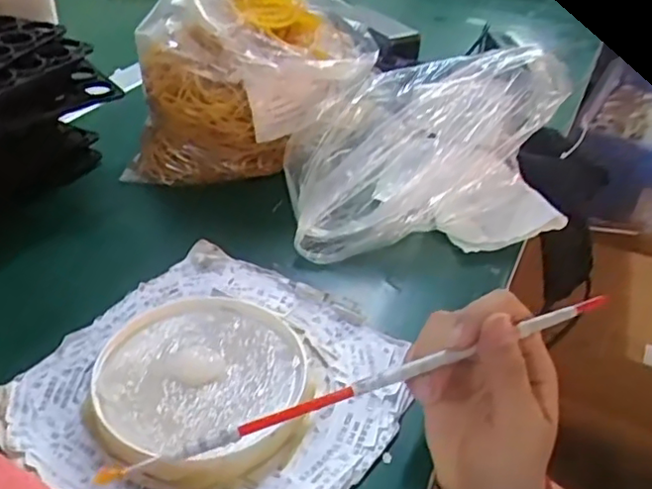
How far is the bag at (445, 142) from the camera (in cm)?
51.2
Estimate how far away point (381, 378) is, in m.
0.29
